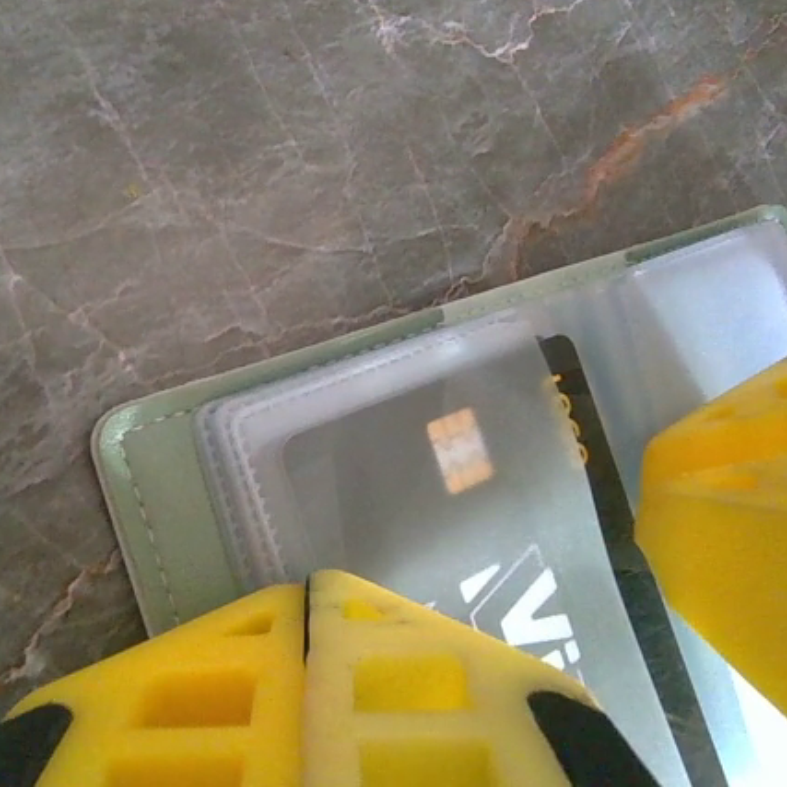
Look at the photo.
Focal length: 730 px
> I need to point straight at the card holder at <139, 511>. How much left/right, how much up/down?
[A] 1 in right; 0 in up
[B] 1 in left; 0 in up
B
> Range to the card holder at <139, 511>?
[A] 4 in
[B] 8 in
A
